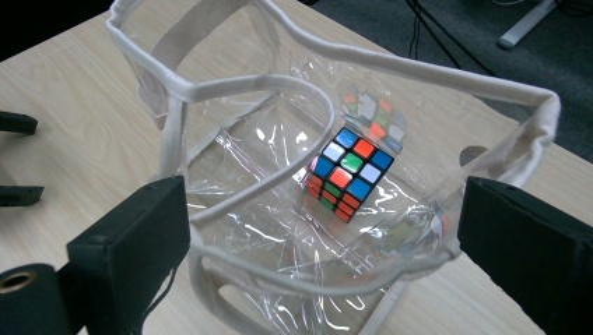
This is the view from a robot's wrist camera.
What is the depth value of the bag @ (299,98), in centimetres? 38.2 cm
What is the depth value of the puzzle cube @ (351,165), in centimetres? 26.9 cm
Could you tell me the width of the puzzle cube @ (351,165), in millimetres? 54 mm
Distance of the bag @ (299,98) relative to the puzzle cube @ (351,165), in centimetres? 14.8 cm
